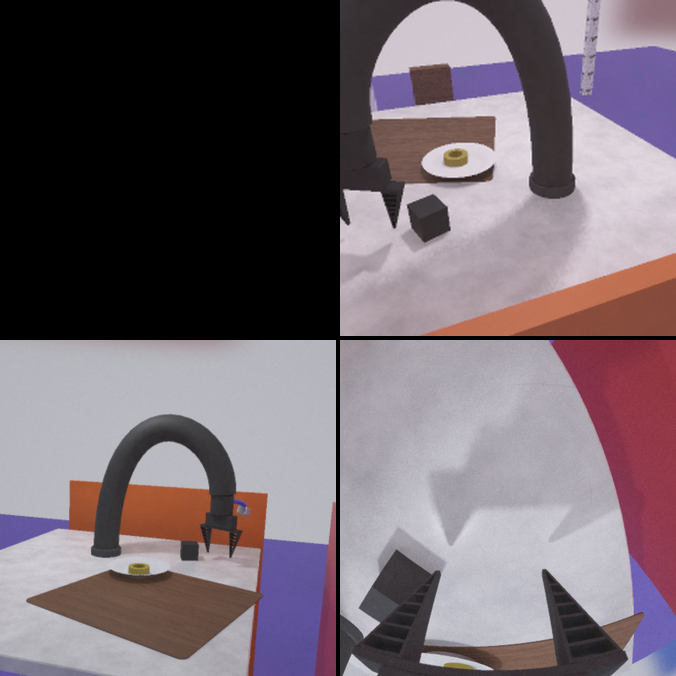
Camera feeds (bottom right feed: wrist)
Query: From where the camera sits, does the spot at x=463, y=354 lie nearer than the cube at x=393, y=586?
Result: Yes.
Query: How far into the scene is the spot at x=400, y=471, counting from the camera? A rough figure will do. Write numbers in words.
Result: One hundred twenty-seven millimetres.
Query: The cube at x=393, y=586 and the spot at x=608, y=625: distance? A rough figure will do. Write numbers in words.
Result: Two hundred sixty-nine millimetres.
Query: Work out which of the spot at x=643, y=581 and the spot at x=608, y=625 is closer to the camera.
Result: The spot at x=608, y=625.
